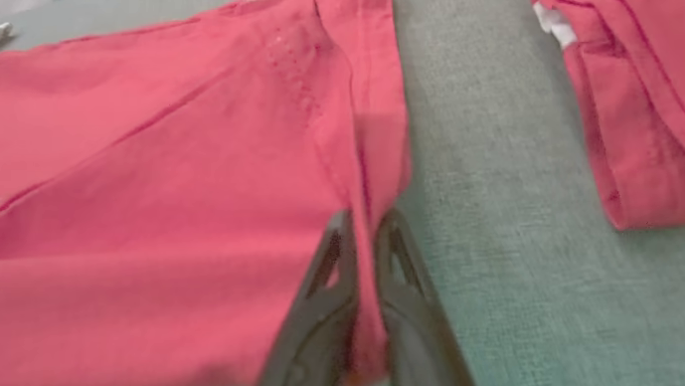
What distance separates the spot at pixel (x=552, y=257) from the camera, in centimetres?
Answer: 15.8
Is the spot at pixel (x=27, y=377) more in the foreground than the spot at pixel (x=446, y=118)?
Answer: Yes.
How far away does the spot at pixel (x=202, y=294) sit from the point where this was shot, in centimetres?
Answer: 14.8
Let me know the depth of the spot at pixel (x=528, y=323). (Unit: centimetres)
Answer: 14.8
Check: the spot at pixel (x=578, y=332) nearer than 7cm to camera?
Answer: No.
Distance of the spot at pixel (x=552, y=257) relative to the spot at pixel (x=27, y=377), in centimetres?
Answer: 16.5
Please give distance of the spot at pixel (x=578, y=332) from the spot at pixel (x=114, y=307). (Unit: centimetres)
Answer: 13.9
Between the spot at pixel (x=446, y=118) and the spot at pixel (x=202, y=294), how far is it, in centimetres?
Answer: 11.6
